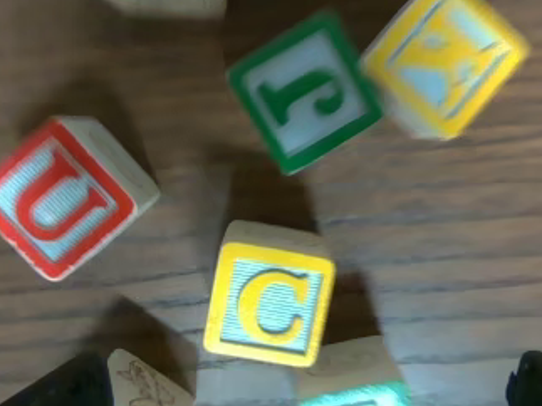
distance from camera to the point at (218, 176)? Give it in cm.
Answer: 16.6 cm
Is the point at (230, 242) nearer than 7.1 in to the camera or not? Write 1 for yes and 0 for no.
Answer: 1
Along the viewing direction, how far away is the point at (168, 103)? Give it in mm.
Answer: 163 mm
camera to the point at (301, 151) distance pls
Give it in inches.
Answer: 5.3 in
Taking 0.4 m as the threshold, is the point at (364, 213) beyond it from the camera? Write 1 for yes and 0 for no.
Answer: 0
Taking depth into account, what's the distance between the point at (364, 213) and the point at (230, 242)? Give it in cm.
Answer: 4.9 cm
